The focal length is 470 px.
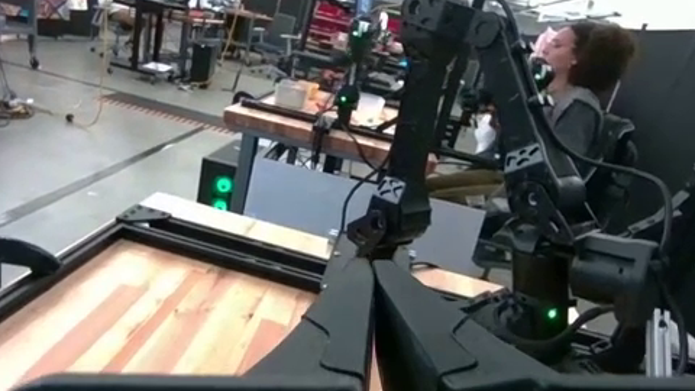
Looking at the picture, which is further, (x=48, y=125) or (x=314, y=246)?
(x=48, y=125)

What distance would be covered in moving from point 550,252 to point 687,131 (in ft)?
10.341

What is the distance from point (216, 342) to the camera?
0.517 meters

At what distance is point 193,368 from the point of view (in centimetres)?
47.1

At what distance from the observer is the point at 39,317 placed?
1.581 feet

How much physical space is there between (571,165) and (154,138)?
372.0 cm

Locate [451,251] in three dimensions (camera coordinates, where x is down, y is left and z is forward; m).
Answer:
(0.197, -0.363, 1.660)

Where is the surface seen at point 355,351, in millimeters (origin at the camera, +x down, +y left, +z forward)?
(21, -1, 64)

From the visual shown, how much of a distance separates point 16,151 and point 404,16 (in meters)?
3.201

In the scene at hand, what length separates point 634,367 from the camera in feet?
2.076

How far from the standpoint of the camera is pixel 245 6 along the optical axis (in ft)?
17.029

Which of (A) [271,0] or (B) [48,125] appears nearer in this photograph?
(B) [48,125]

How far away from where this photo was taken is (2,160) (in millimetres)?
2743

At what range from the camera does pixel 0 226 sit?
210.3cm

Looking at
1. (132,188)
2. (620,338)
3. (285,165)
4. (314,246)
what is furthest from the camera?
(132,188)

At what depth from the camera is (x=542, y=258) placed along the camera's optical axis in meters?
0.478

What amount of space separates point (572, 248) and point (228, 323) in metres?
0.387

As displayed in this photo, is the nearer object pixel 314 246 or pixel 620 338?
pixel 620 338

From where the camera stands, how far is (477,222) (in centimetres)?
163.0

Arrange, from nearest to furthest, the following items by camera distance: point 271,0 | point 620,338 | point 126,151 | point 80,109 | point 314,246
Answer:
point 620,338 → point 314,246 → point 126,151 → point 80,109 → point 271,0

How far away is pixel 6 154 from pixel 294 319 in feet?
10.011

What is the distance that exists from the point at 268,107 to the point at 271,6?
379.7 centimetres

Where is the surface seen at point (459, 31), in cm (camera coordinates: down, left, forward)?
(-18.2, -12.4, 52.5)
